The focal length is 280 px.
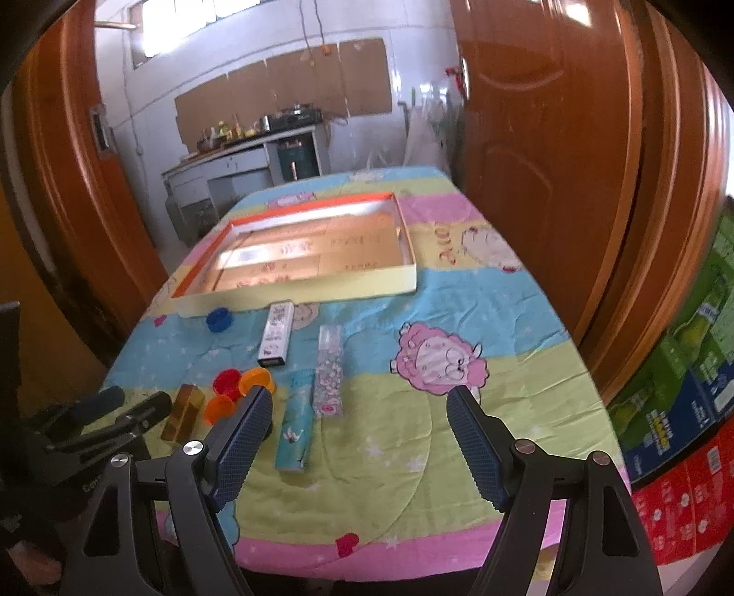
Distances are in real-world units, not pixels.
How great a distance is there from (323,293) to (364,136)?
6.647ft

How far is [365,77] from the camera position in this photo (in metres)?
1.553

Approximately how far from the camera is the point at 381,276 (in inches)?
10.93

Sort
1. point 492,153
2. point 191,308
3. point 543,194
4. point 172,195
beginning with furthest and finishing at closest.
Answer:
point 172,195 → point 492,153 → point 543,194 → point 191,308

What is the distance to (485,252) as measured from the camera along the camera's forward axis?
0.334 meters

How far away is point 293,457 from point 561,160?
69.4cm

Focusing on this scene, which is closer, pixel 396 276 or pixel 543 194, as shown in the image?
pixel 396 276

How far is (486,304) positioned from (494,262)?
0.277 feet

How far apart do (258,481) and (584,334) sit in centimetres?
69.8

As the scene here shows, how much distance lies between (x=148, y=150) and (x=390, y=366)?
303.0cm

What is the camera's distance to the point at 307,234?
16.45 inches

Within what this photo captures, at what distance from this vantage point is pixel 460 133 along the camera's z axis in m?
1.380

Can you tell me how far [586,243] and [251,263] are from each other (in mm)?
618

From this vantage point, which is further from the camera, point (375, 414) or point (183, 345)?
point (183, 345)

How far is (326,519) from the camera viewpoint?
144 millimetres

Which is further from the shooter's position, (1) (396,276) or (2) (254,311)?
(2) (254,311)

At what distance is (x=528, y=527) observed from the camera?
42mm

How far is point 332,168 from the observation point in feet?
6.514

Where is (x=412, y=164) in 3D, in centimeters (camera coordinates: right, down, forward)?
(28.8, -85.7, 145.0)

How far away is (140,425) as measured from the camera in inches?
4.93

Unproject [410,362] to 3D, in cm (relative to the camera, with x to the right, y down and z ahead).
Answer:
(4.0, 4.0, 22.8)

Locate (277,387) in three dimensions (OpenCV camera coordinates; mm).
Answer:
(-71, 62, 226)

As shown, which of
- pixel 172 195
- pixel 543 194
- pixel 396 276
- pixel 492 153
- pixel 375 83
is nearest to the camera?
pixel 396 276
